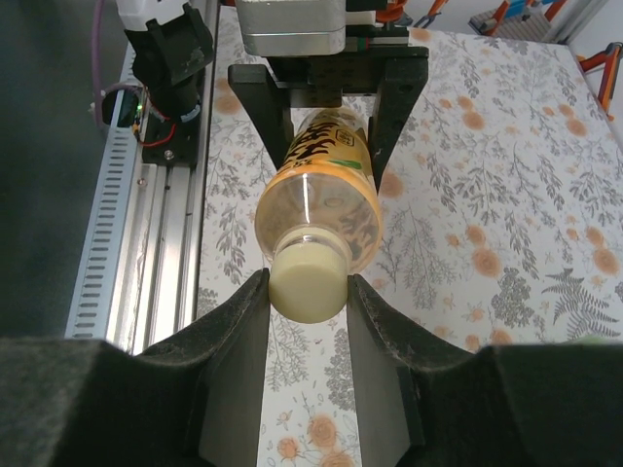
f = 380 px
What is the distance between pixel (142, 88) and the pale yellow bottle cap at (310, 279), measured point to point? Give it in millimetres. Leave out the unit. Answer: 542
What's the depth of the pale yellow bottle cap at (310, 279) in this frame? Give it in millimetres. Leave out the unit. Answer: 134
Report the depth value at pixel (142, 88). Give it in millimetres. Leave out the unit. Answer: 558
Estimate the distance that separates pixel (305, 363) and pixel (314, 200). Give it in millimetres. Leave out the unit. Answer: 305
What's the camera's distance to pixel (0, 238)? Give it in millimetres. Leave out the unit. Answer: 433
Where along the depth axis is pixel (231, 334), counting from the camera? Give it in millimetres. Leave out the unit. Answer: 86
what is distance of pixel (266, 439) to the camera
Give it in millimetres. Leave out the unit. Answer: 387
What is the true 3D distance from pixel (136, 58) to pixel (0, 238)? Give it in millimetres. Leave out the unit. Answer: 258
